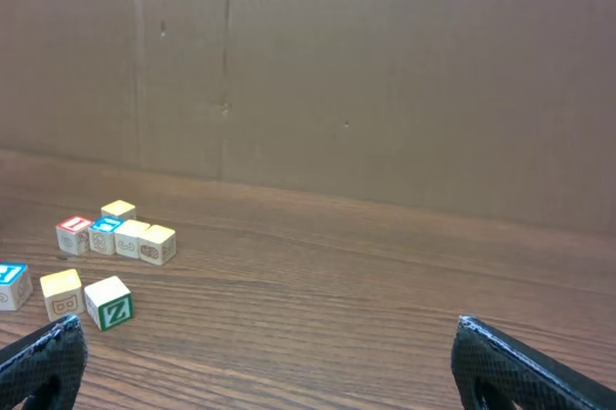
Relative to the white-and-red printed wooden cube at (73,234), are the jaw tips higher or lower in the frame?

lower

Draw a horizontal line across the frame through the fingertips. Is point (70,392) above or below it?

below

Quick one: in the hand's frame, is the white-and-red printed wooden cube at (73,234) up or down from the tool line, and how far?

down by 5.4 inches

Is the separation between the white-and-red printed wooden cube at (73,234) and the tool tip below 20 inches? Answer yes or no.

yes

